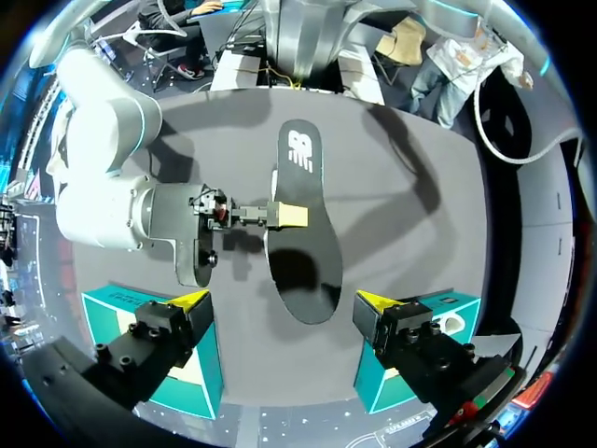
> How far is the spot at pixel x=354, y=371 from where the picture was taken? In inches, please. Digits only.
17.7
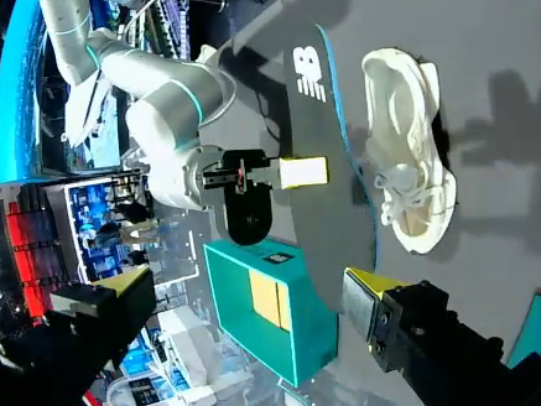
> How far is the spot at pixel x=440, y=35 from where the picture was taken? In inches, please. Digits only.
10.3
